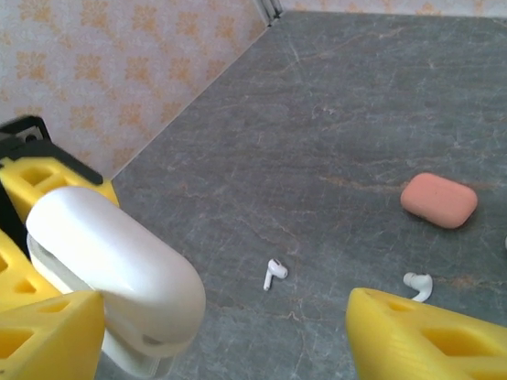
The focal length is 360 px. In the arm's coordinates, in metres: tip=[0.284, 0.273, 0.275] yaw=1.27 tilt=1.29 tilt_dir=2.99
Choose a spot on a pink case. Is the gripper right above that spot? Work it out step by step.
Pink case: pixel (434, 198)
Where the gripper would land: below the picture
Gap right in the picture ≈ 0.098 m
Gap up in the picture ≈ 0.178 m
Picture right, in the arm's axes = (cos(yaw), sin(yaw)) = (cos(1.27), sin(1.27)) = (0.296, 0.955)
Picture up, in the arm's axes = (-sin(yaw), cos(yaw)) = (-0.955, 0.296)
Move = gap right × picture right + gap up × picture up = 0.098 × (0.296, 0.955) + 0.178 × (-0.955, 0.296) = (-0.141, 0.146) m
New position = tip + move = (0.284, 0.273) + (-0.141, 0.146) = (0.143, 0.419) m
Distance to move = √((-0.141)² + 0.146²) = 0.203 m
Lined up (within 0.02 m)? 0.203 ≥ 0.02, so no
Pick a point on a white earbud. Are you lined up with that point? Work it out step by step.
White earbud: pixel (421, 283)
Where the gripper would land: below the picture
Gap right in the picture ≈ 0.059 m
Gap up in the picture ≈ 0.107 m
Picture right, in the arm's axes = (cos(yaw), sin(yaw)) = (cos(1.27), sin(1.27)) = (0.296, 0.955)
Picture up, in the arm's axes = (-sin(yaw), cos(yaw)) = (-0.955, 0.296)
Move = gap right × picture right + gap up × picture up = 0.059 × (0.296, 0.955) + 0.107 × (-0.955, 0.296) = (-0.085, 0.088) m
New position = tip + move = (0.284, 0.273) + (-0.085, 0.088) = (0.199, 0.361) m
Distance to move = √((-0.085)² + 0.088²) = 0.122 m
Lined up (within 0.02 m)? 0.122 ≥ 0.02, so no
